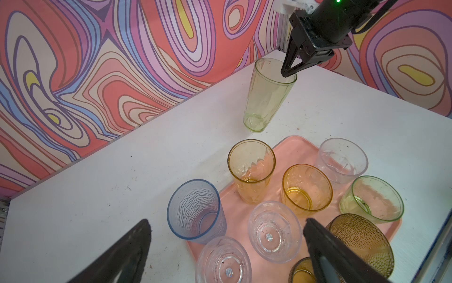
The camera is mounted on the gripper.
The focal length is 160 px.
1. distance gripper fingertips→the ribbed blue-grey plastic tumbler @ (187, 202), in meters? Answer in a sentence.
Right now, the ribbed blue-grey plastic tumbler @ (187, 202) is 0.214 meters from the gripper tips.
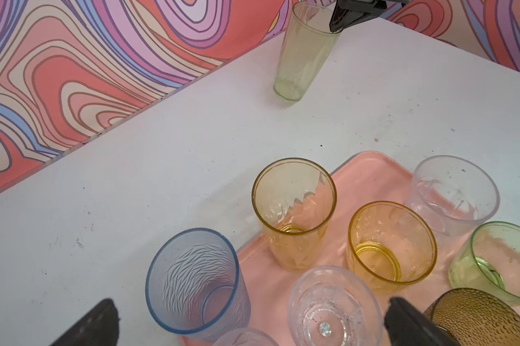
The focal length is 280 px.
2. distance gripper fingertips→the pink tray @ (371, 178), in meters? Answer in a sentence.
Right now, the pink tray @ (371, 178) is 0.381 meters from the gripper tips.
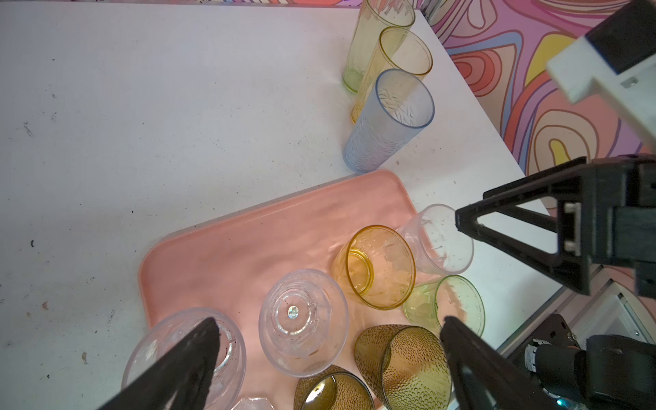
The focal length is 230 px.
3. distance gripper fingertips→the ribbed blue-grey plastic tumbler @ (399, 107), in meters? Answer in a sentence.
Right now, the ribbed blue-grey plastic tumbler @ (399, 107) is 0.315 meters from the gripper tips.
